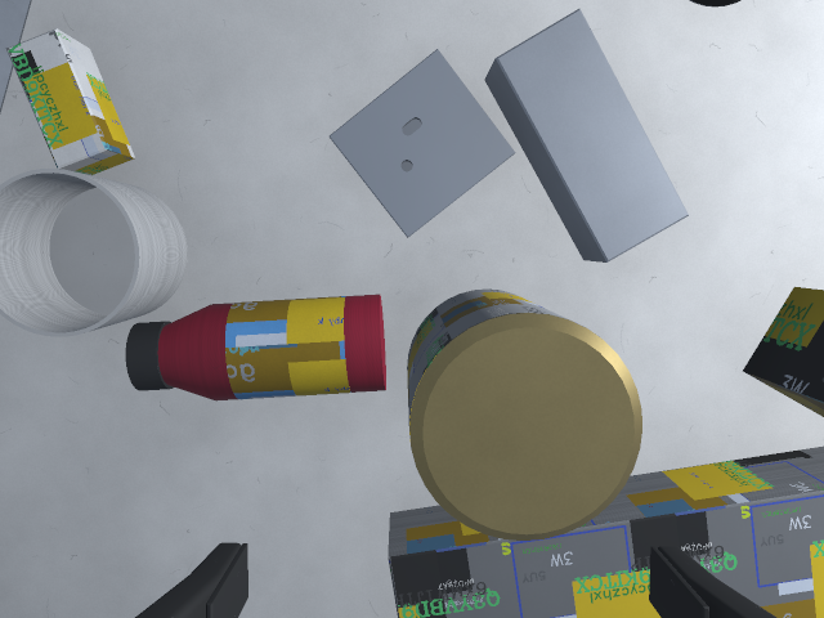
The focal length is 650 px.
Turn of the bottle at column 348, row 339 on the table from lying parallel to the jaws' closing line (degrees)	4°
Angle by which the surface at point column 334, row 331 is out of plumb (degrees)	66°
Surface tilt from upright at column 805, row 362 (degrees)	0°
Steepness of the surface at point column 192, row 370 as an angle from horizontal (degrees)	24°
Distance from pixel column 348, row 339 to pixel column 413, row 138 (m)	0.096 m
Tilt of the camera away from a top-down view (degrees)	6°
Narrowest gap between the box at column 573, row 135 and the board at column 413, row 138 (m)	0.005 m
